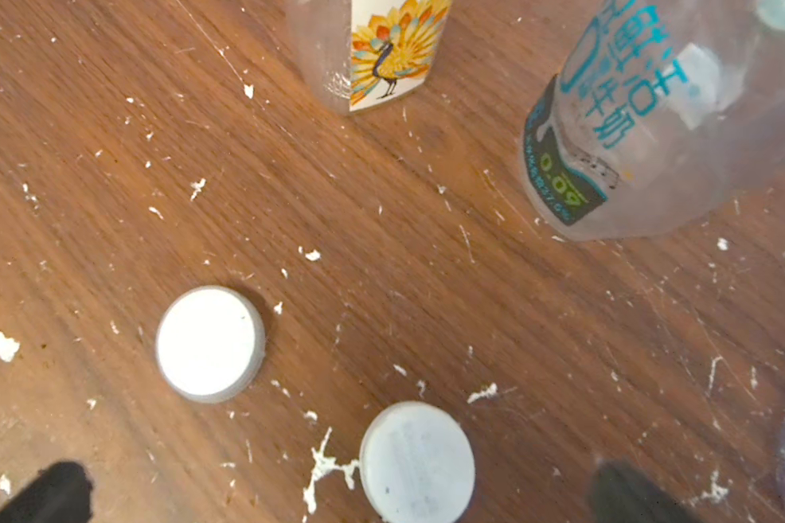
Query: Along the direction of approach, how far does the white cap at <415, 450> lie ahead of the tips?
(1) 39 millimeters
(2) 134 millimeters
(3) 72 millimeters
Result: (3)
Query: How big is the sideways gap from the hand to the white cap at <415, 450>, and which way?
(1) left: 34 millimeters
(2) right: 34 millimeters
Result: (2)
